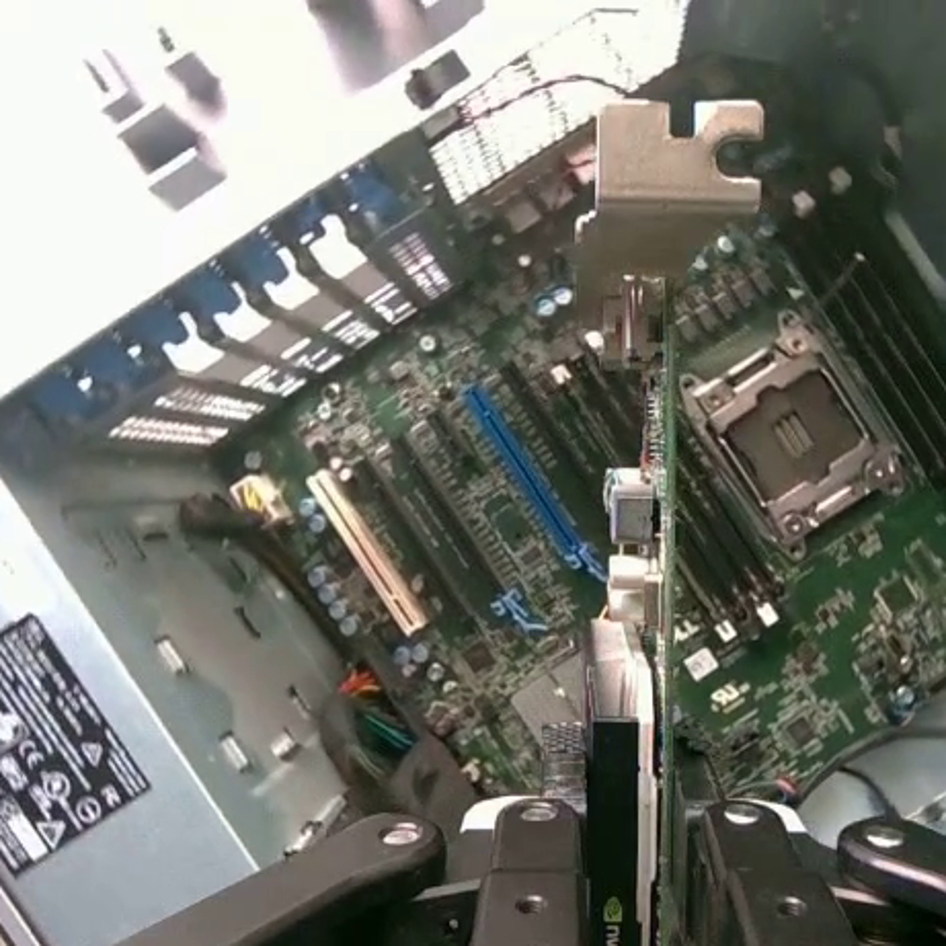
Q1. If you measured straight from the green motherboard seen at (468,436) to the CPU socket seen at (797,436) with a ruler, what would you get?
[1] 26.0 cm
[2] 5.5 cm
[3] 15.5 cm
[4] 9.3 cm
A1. 3

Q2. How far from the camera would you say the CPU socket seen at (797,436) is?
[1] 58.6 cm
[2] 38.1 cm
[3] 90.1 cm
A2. 2

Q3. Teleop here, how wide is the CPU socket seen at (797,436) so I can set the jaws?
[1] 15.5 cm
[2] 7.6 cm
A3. 2

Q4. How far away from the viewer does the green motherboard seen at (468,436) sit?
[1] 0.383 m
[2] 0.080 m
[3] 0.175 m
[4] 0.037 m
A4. 1

